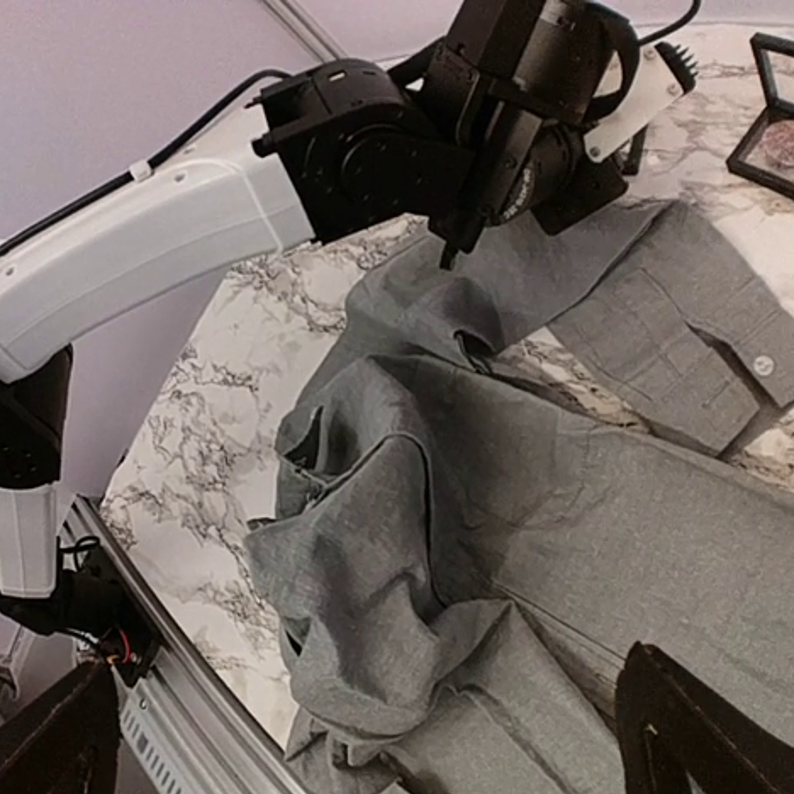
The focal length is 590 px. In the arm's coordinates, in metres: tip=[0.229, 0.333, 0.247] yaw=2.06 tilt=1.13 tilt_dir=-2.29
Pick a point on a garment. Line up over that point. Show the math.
Garment: at (464, 564)
Where the gripper would land: (633, 691)
Offset right in the image ≈ -0.091 m
Offset up in the image ≈ 0.090 m
Image right, in the arm's axes = (cos(yaw), sin(yaw)) = (cos(2.06), sin(2.06)) = (-0.470, 0.883)
Image up, in the arm's axes = (-sin(yaw), cos(yaw)) = (-0.883, -0.470)
Move = offset right × image right + offset up × image up = -0.091 × (-0.470, 0.883) + 0.090 × (-0.883, -0.470) = (-0.037, -0.123) m
Target = tip + move = (0.229, 0.333) + (-0.037, -0.123) = (0.192, 0.210) m
Distance to move = √((-0.037)² + (-0.123)²) = 0.128 m
Lined up to begin with (within 0.02 m)? 0.128 ≥ 0.02, so no
